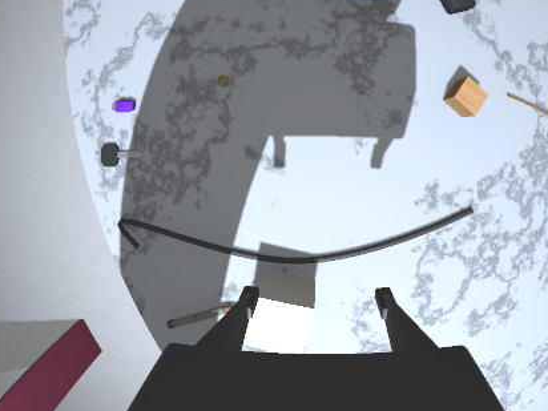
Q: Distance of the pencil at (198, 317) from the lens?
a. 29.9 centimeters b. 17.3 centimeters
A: a.
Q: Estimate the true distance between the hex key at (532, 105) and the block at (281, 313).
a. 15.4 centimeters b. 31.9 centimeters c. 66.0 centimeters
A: b.
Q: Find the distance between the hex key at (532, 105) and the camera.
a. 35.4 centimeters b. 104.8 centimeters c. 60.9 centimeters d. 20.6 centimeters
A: d.
